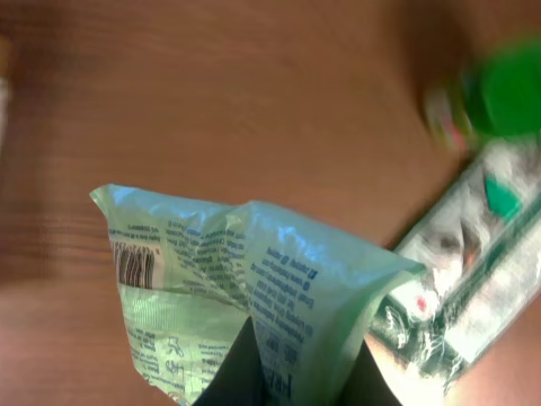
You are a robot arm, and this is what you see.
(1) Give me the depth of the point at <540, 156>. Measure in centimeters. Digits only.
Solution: 29.5
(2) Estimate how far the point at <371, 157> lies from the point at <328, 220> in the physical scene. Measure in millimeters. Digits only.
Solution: 64
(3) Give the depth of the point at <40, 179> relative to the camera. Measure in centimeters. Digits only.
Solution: 29.2
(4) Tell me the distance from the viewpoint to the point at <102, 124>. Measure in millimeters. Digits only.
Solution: 290
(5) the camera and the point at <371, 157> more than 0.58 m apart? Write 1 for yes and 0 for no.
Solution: 0
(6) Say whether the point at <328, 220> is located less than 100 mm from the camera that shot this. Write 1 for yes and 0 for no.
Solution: 0
